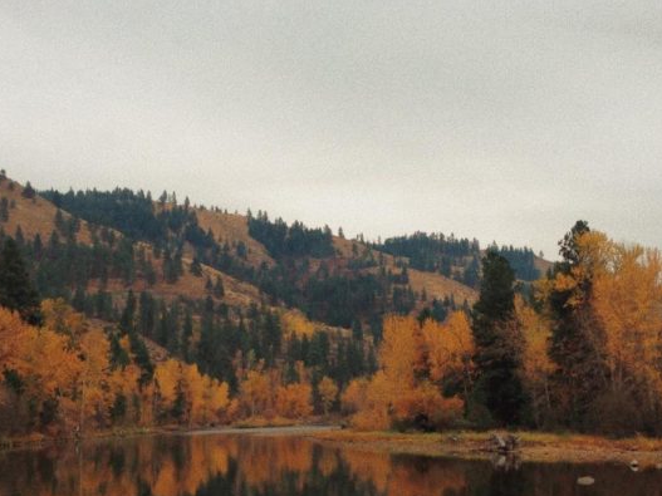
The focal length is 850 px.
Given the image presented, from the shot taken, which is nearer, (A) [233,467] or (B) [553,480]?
(B) [553,480]

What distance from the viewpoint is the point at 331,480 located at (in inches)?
2185

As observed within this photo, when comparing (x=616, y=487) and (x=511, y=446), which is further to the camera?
(x=511, y=446)

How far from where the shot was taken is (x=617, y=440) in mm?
71343

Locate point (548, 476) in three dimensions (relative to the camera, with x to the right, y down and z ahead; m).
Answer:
(14.05, 14.76, 53.72)

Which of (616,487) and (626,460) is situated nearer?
(616,487)

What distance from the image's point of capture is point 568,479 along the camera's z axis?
51592 mm

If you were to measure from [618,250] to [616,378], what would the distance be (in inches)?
476

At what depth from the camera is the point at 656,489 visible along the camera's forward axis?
1771 inches

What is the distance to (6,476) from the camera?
57912 mm

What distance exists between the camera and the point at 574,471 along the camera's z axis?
56.1m

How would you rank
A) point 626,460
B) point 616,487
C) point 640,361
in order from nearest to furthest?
point 616,487, point 626,460, point 640,361

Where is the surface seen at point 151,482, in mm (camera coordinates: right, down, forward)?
(-11857, 15539, 55677)

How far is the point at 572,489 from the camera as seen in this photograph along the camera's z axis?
46.4m

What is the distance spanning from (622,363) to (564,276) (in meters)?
9.55

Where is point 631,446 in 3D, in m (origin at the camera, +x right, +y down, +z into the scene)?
(24.92, 16.46, 68.95)

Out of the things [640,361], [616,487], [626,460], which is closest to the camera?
[616,487]

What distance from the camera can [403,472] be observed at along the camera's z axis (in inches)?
2344

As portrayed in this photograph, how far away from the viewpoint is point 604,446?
69873 mm

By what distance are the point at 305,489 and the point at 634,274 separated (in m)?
40.0

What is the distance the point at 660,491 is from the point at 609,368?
33.9 meters

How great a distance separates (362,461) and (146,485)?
21882mm

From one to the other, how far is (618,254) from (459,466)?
27.9 metres
